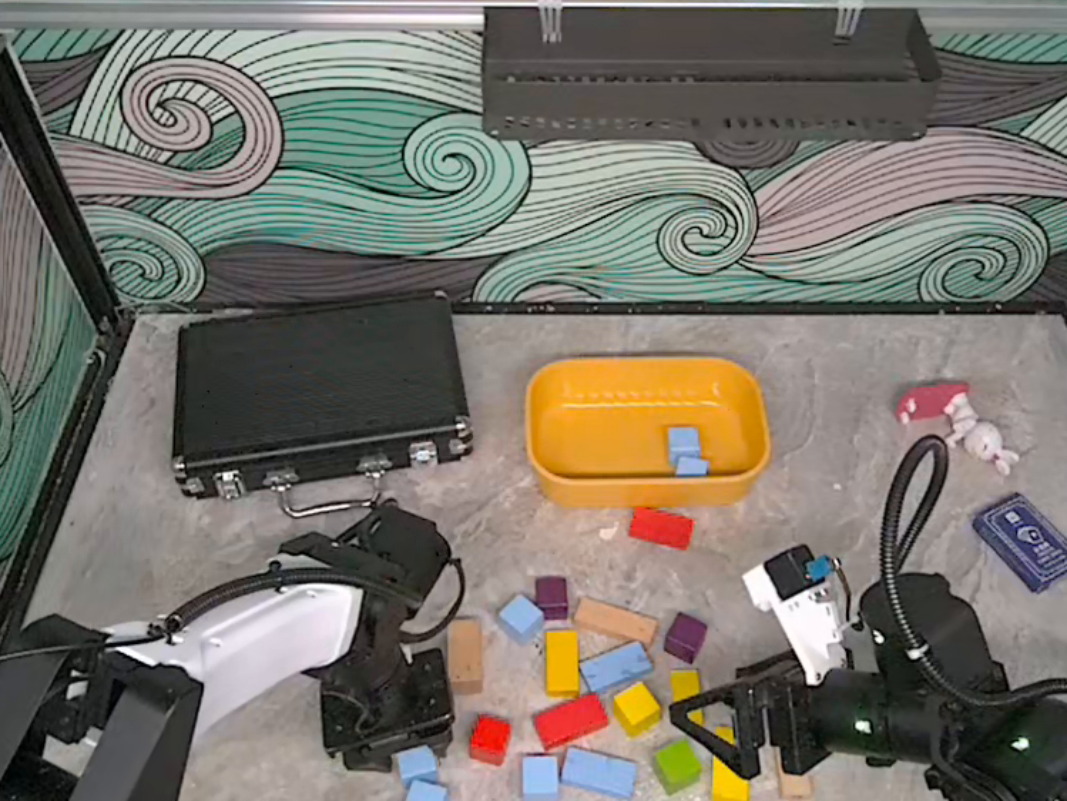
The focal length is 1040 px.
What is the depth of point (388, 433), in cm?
104.7
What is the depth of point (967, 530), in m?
1.045
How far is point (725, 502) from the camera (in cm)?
105.7
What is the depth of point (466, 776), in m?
0.880
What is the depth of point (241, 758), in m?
0.893
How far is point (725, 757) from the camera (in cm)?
71.5
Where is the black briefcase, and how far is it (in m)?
(237, 395), 1.068 m
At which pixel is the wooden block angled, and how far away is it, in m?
(590, 613), 0.976 m
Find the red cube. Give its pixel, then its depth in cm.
(489, 739), 88.3 cm
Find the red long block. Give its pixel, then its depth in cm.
(581, 716), 91.1 cm
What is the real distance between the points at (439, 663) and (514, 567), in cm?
20.4
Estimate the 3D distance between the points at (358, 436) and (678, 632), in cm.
36.5
